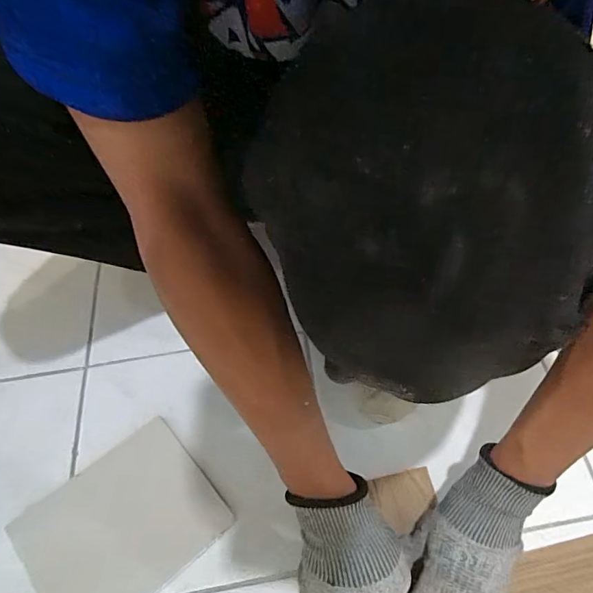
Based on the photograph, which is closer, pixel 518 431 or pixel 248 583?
pixel 518 431

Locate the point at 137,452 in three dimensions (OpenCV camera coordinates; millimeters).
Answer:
(-187, 195, 536)

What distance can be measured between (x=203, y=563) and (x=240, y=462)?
113mm

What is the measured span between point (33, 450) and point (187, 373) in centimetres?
20.2

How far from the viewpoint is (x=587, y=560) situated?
406 millimetres

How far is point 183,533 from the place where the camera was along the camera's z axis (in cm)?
47.4

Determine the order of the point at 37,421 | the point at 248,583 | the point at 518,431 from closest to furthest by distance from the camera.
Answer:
the point at 518,431 < the point at 248,583 < the point at 37,421

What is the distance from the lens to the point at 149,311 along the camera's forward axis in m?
0.689

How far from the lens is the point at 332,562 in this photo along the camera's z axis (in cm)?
32.9

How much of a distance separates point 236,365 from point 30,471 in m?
0.378

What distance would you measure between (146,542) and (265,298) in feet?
1.070

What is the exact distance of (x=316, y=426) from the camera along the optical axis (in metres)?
0.343

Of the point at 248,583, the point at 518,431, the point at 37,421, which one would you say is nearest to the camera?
the point at 518,431

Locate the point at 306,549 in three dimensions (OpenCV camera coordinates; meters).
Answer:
(0.010, 0.227, 0.363)

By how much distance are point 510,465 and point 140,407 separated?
0.442 meters

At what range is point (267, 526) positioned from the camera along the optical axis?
466mm

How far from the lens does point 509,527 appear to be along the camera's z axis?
0.350m

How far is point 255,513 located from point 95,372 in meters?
0.299

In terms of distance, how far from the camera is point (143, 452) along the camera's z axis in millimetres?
534

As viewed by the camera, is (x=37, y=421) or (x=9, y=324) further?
(x=9, y=324)

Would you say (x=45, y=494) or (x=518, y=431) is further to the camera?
(x=45, y=494)

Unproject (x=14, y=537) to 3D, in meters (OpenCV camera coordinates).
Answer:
(-0.305, 0.270, 0.488)

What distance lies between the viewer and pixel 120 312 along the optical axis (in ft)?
2.252
